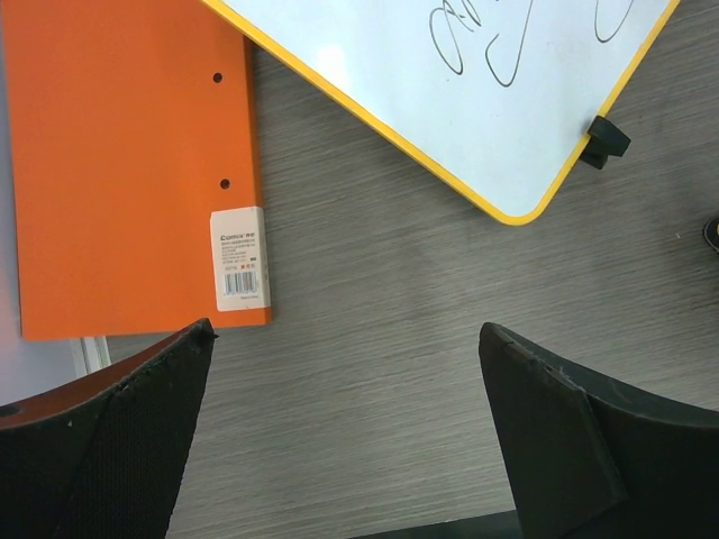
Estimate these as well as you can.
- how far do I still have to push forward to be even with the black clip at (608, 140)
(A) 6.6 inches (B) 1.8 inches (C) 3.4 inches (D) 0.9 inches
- (A)
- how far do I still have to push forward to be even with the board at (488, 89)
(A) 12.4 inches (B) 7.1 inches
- (B)
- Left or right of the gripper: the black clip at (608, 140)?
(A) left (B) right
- (B)
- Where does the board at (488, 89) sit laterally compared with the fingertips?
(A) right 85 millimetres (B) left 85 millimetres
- (A)
